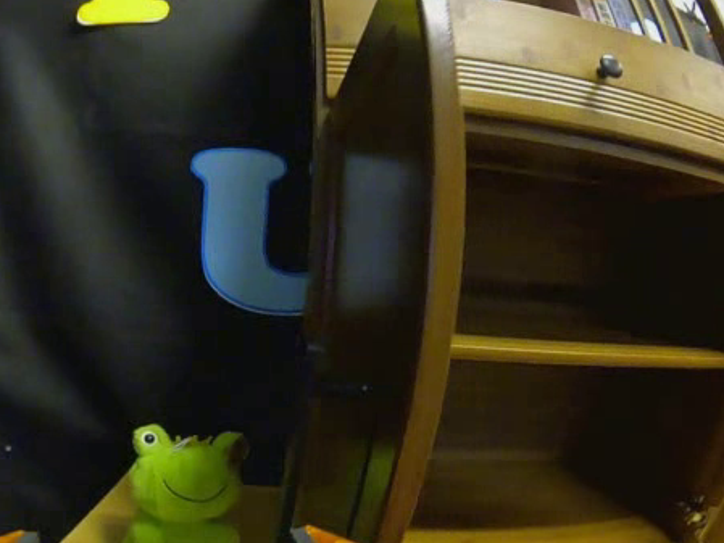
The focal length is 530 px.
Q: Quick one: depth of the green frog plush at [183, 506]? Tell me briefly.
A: Looks like 49.2 cm.
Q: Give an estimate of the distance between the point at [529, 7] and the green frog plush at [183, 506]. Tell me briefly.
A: Roughly 71.2 cm in a straight line.
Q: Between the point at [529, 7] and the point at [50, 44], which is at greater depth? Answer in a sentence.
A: The point at [50, 44] is the farther one.
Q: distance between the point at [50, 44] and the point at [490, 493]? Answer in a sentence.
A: I'd say 115.7 cm.
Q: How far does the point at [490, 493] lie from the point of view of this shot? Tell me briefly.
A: Roughly 72.6 cm from the viewpoint.
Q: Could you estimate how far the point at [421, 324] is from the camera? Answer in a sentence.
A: That's 18.0 cm.
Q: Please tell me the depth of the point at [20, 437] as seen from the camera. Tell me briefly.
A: Roughly 76.0 cm from the viewpoint.
